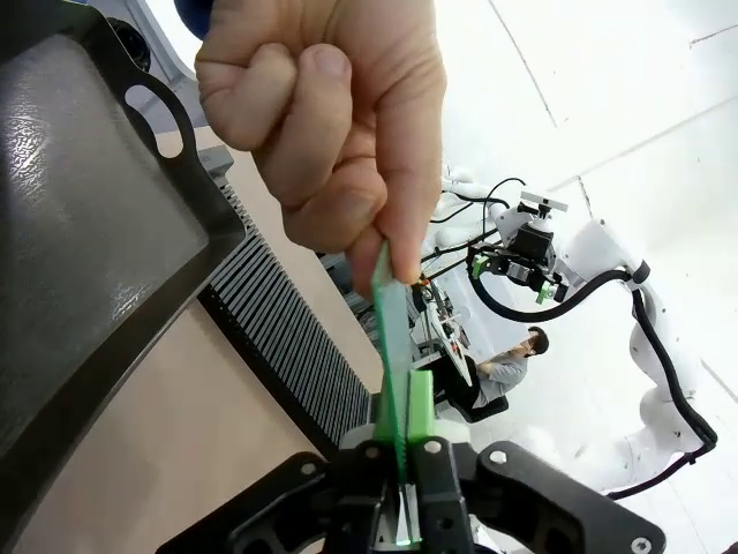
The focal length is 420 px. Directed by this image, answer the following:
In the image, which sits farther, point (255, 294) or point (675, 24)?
point (675, 24)

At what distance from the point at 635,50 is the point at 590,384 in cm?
339.8

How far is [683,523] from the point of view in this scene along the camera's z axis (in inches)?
77.04

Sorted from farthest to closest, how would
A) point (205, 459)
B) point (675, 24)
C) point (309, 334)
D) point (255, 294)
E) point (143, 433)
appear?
point (675, 24) > point (309, 334) > point (255, 294) > point (205, 459) > point (143, 433)

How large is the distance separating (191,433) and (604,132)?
4.550m

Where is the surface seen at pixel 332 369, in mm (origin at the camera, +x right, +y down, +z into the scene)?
(-53, 125, 593)

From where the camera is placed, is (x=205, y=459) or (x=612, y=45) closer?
(x=205, y=459)

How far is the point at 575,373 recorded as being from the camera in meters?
3.546

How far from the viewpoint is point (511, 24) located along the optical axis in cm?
327.4

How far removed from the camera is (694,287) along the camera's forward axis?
3418 mm

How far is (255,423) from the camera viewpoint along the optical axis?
1.330 ft

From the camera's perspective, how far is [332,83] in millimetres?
124

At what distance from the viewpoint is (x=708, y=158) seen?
140.14 inches

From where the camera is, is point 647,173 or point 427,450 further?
point 647,173

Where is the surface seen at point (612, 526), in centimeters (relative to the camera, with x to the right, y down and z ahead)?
(5.3, 5.3, 6.9)

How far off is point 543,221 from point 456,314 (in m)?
1.930

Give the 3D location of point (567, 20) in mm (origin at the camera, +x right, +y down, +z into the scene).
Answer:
(1934, -2559, 3184)

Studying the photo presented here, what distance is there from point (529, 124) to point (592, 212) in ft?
3.929

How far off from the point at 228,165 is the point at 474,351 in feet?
7.092

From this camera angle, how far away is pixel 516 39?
3.338 m

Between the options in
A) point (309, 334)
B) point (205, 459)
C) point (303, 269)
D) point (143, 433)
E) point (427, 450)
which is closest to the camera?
point (427, 450)

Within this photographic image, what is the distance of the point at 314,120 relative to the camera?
0.127 metres

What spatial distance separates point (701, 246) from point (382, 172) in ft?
17.314
